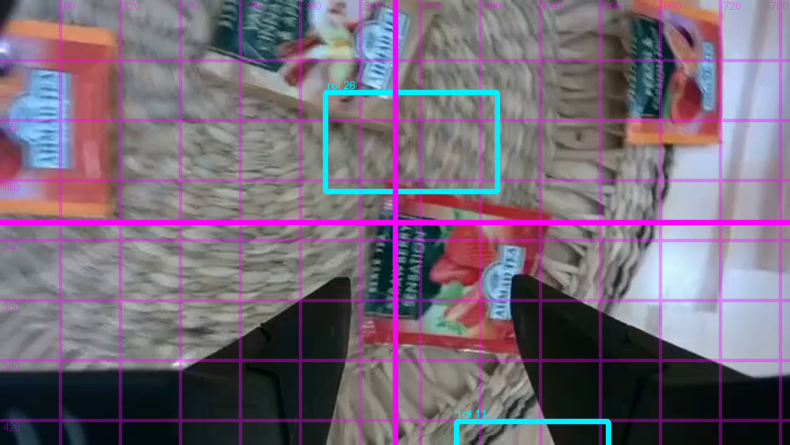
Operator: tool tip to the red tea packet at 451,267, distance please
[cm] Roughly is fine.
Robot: 6cm
